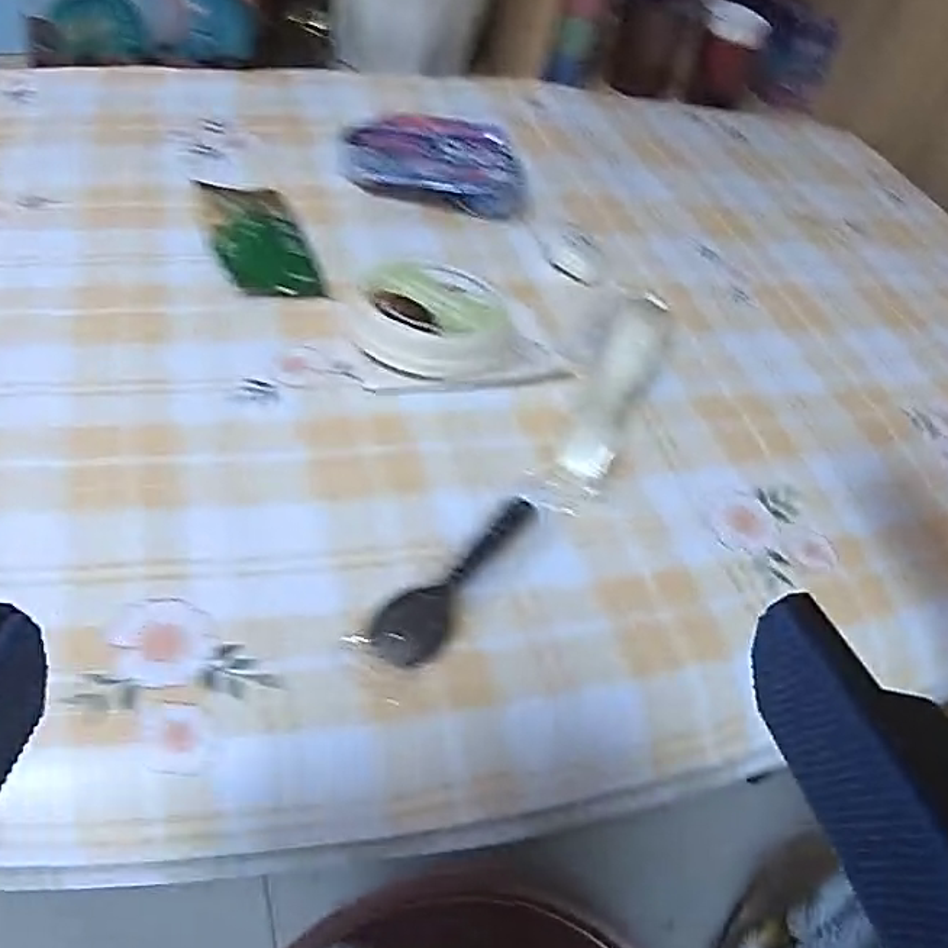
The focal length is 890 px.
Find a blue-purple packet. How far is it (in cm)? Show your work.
Location: (437, 164)
Endpoints: (341, 146), (527, 178)
Size in the image = √((527 − 341)² + (178 − 146)²) = 189 px
Physical size ≈ 12.4 cm
Distance from the camera = focal length × physical size ÷ size in the image = 890 × 12.4 ÷ 189 = 58.4 cm
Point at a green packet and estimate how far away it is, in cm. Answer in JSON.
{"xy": [270, 244], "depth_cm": 48.5}
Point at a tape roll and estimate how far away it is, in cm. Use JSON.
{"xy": [429, 316], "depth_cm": 43.9}
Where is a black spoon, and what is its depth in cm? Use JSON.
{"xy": [451, 592], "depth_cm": 34.1}
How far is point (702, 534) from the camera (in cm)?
39.0
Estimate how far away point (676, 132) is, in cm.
75.7
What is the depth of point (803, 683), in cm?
9.3
